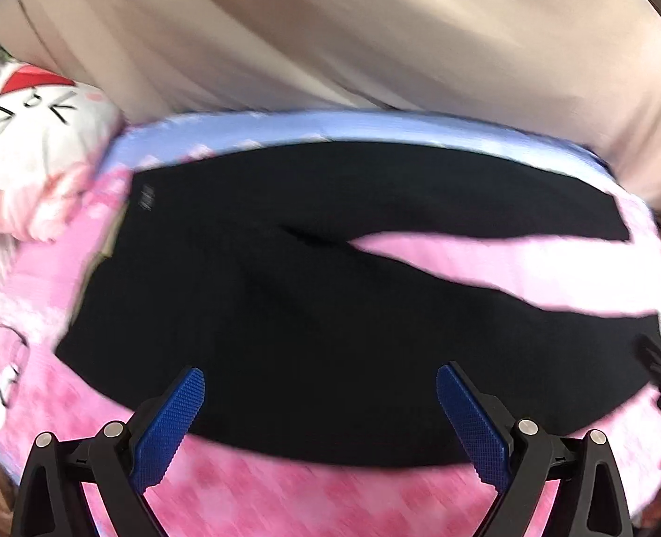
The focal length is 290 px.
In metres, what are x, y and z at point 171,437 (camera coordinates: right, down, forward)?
(-0.054, 0.057, 0.074)

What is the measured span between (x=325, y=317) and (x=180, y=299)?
0.16 meters

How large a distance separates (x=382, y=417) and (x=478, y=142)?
46.4 cm

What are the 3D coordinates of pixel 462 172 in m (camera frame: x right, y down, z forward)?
(0.196, -0.145, 0.383)

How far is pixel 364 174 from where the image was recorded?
0.37 metres

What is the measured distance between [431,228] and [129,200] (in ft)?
1.49

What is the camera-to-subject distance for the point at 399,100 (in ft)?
1.43

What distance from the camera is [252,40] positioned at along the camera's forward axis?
0.32 m

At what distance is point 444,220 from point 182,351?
0.34 metres

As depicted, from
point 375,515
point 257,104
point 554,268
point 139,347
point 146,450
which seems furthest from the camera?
point 257,104

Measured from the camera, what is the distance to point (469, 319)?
276 mm

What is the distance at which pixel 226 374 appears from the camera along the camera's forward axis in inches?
9.96

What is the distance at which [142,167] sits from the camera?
1.409ft

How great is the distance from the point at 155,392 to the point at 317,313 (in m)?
0.19

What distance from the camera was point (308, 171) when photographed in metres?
0.37

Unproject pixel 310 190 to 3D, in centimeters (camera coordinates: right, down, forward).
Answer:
(-2.5, -9.8, 35.5)

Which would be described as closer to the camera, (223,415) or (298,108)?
(223,415)

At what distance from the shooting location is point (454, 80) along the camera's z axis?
371mm

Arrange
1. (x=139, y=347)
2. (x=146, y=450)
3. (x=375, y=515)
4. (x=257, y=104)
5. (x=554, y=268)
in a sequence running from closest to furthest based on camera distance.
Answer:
1. (x=146, y=450)
2. (x=375, y=515)
3. (x=139, y=347)
4. (x=554, y=268)
5. (x=257, y=104)

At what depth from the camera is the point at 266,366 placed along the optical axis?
25.8cm

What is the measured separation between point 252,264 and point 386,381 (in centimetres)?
18.2

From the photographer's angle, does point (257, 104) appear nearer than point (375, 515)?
No

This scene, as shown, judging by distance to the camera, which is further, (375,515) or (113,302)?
(113,302)
